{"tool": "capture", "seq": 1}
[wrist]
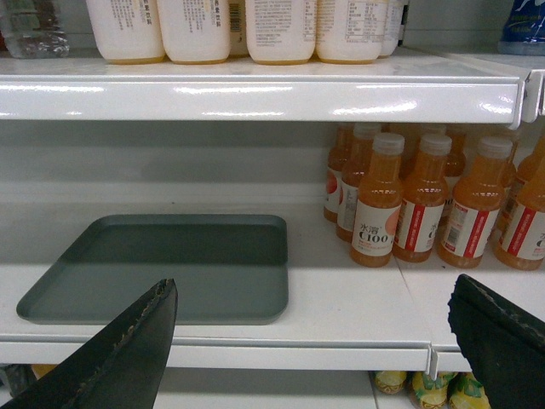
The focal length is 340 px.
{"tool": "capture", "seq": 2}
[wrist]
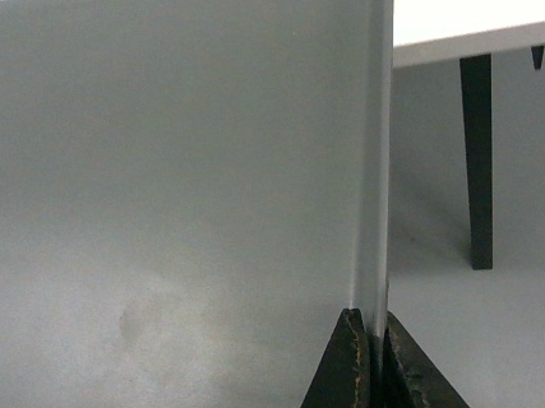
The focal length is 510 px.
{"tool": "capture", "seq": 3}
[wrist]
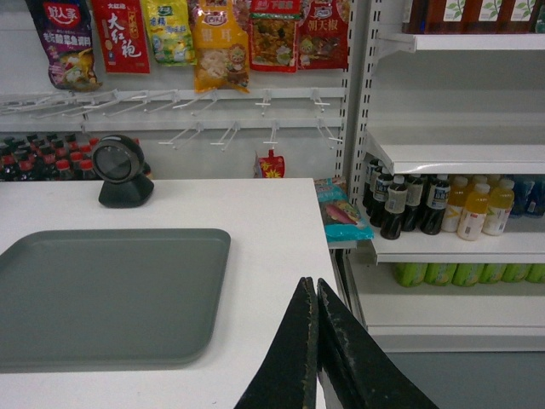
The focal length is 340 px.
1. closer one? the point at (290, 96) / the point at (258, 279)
the point at (258, 279)
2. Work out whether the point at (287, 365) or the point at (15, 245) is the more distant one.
the point at (15, 245)
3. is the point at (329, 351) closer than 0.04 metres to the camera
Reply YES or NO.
NO
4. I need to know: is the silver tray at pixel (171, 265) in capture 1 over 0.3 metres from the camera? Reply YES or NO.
YES
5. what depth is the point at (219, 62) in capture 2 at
approx. 0.150 metres
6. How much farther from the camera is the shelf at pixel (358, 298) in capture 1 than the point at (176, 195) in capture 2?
0.331 metres
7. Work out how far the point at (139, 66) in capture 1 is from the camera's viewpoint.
approx. 0.300 metres
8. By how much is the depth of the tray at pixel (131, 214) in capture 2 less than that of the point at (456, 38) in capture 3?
0.595 metres
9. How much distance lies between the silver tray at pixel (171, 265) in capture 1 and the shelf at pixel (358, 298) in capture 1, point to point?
approx. 0.282 metres
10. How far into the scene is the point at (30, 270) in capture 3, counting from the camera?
approx. 0.504 metres
